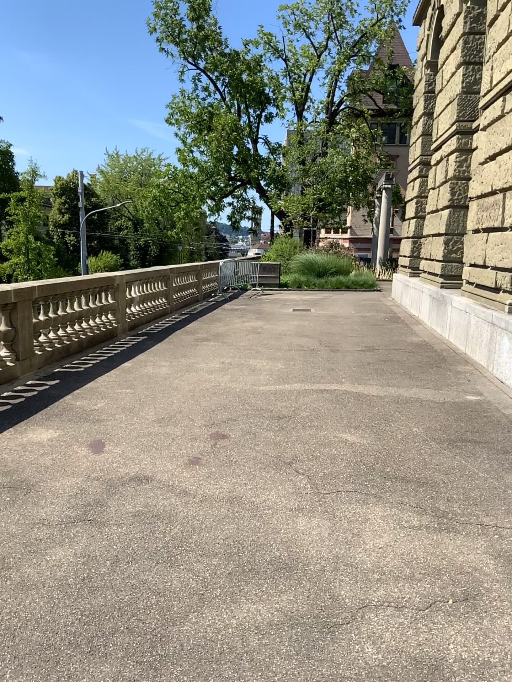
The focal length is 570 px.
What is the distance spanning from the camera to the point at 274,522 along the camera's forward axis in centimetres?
316

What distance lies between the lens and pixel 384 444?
4348 millimetres

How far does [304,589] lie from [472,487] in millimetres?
1529

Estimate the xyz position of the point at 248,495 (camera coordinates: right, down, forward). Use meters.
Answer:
(-0.04, 1.00, 3.50)

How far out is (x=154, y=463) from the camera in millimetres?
3963

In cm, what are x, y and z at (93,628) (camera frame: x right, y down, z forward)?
(-65, 119, 229)

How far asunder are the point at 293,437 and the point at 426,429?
1112mm

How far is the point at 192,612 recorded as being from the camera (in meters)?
2.39

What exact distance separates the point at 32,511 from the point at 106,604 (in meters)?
1.12

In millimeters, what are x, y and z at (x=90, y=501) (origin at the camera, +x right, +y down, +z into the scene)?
(-1015, 1035, 3508)

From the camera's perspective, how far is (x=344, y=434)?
4613 mm

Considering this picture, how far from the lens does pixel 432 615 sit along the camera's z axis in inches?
93.1

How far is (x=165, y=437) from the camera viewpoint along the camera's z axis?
15.2 feet

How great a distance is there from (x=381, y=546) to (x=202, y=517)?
3.28 ft

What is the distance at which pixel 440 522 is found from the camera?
10.3 feet

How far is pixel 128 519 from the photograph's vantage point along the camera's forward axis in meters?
3.22

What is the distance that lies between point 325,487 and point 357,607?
3.92 ft
